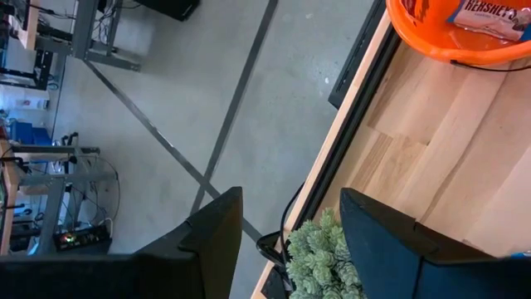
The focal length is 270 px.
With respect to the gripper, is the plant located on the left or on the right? right
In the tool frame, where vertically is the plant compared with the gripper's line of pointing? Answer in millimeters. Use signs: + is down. +166
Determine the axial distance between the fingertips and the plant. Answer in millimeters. 135
